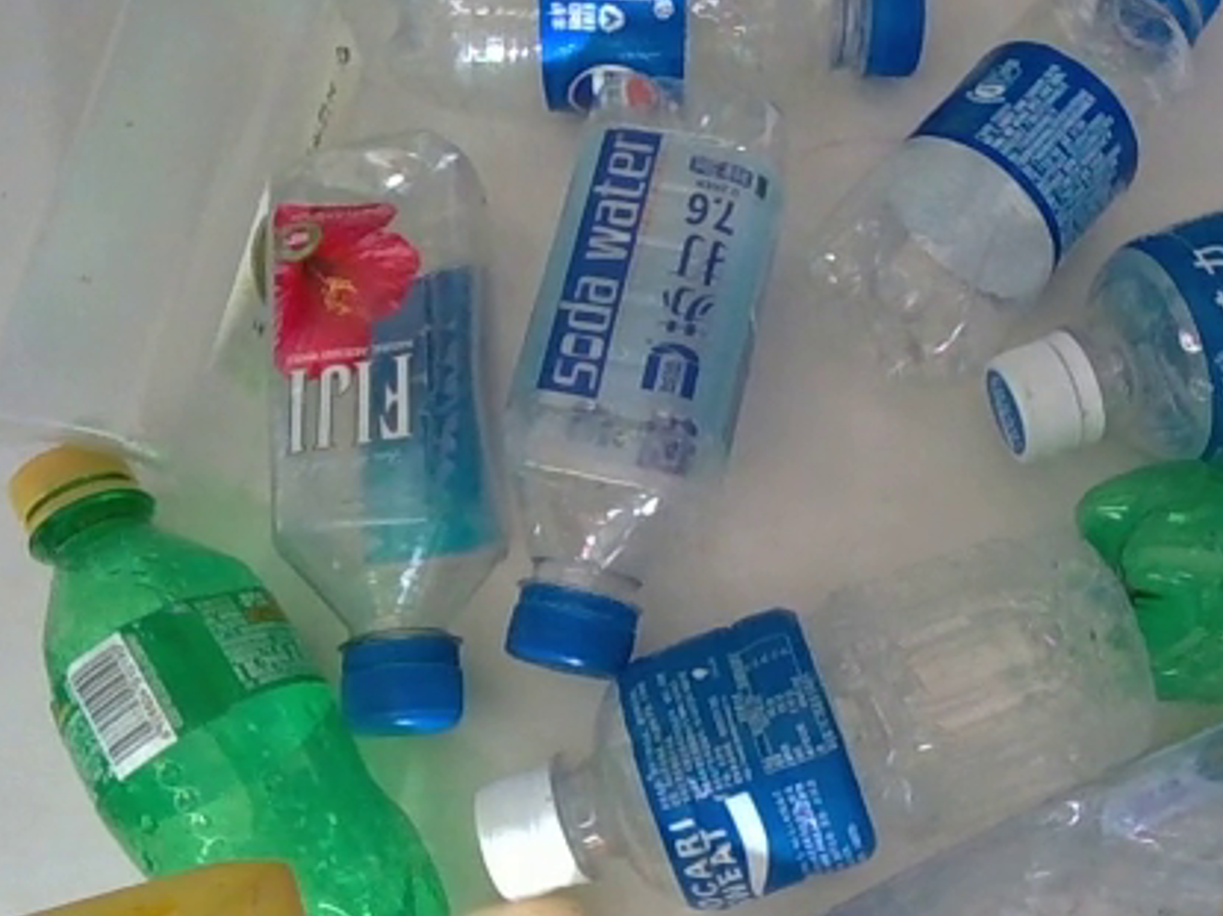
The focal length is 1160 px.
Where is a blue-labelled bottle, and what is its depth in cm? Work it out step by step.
Pixel: (785, 749)
Endpoints: (482, 846), (1137, 639)
Apparent size = sqrt((1137 - 482)^2 + (846 - 639)^2) = 687 px
Real size ≈ 16.0 cm
Distance = focal length * real size / apparent size = 1160 * 16.0 / 687 = 27.0 cm
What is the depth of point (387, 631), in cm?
29.5
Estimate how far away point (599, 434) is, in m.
0.288
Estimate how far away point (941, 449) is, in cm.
33.6
